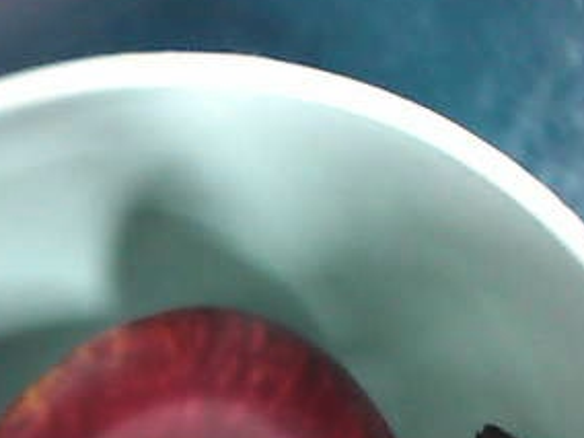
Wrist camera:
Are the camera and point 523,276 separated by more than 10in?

No

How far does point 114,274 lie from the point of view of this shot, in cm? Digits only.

14.9

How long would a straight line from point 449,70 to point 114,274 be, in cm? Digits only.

7.2

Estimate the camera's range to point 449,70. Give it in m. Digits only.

0.174

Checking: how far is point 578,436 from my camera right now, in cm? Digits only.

12.5

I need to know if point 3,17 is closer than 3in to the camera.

No

